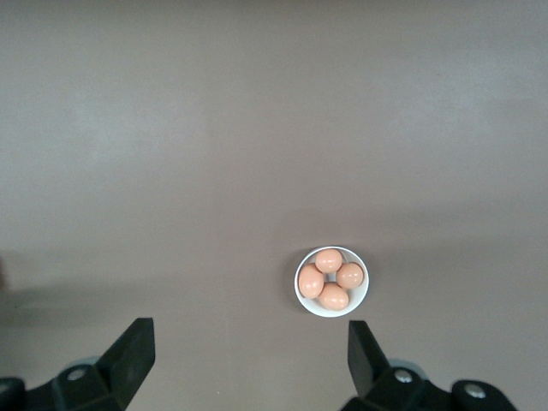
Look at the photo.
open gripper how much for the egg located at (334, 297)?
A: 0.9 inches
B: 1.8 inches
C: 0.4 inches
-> B: 1.8 inches
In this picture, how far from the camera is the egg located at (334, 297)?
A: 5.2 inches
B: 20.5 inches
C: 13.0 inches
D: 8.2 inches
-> B: 20.5 inches
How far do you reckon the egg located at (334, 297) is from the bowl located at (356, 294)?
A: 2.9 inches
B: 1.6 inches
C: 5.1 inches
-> B: 1.6 inches
